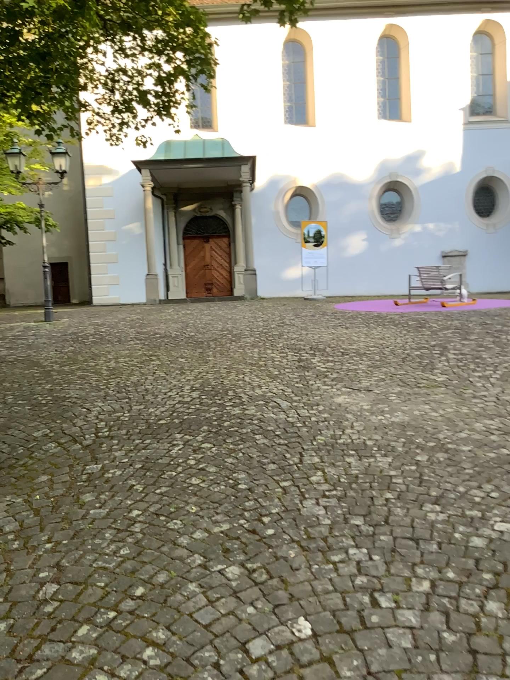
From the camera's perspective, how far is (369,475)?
123 inches

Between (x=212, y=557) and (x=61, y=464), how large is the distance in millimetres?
1700

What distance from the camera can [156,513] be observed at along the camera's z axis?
2.81 m

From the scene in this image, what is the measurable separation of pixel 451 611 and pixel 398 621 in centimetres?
20

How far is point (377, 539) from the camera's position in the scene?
7.91 ft

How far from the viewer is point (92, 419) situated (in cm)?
464

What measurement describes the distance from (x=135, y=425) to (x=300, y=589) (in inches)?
103

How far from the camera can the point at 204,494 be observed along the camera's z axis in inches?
118

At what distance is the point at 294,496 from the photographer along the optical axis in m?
2.90

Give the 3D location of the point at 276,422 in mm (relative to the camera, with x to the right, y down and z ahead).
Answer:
(171, 687, 4309)

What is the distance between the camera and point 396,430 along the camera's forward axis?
3928mm

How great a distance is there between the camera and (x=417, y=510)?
2.66 meters

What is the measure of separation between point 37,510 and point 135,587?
1.09 meters

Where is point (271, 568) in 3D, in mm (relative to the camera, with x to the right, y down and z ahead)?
(67, 931, 2223)

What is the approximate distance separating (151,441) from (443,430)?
2.03m

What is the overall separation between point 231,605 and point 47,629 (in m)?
0.63

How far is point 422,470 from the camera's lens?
315 centimetres

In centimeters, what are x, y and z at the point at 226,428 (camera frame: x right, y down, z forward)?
(-21, 71, 422)
